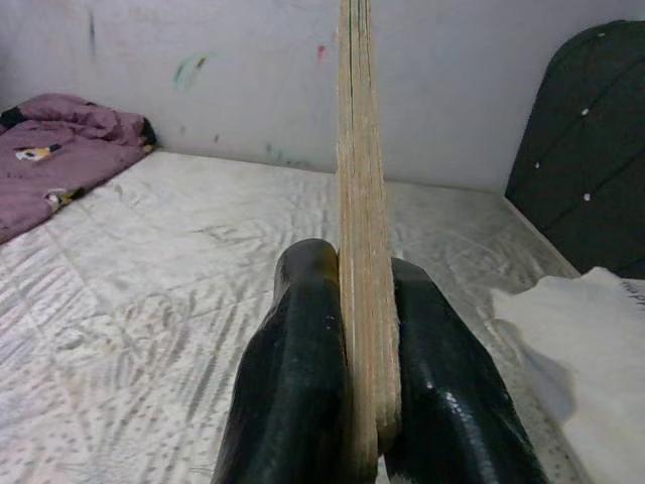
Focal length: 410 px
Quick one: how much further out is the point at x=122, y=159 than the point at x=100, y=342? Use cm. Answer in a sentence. The depth of the point at x=122, y=159 exceeds that of the point at x=100, y=342 by 63.3 cm.
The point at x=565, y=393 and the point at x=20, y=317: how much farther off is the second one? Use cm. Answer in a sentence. The depth gap between the point at x=565, y=393 and the farther point at x=20, y=317 is 11.3 cm.
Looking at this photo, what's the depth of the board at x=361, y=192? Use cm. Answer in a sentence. Seen from the camera, the board at x=361, y=192 lies at a depth of 8.1 cm.
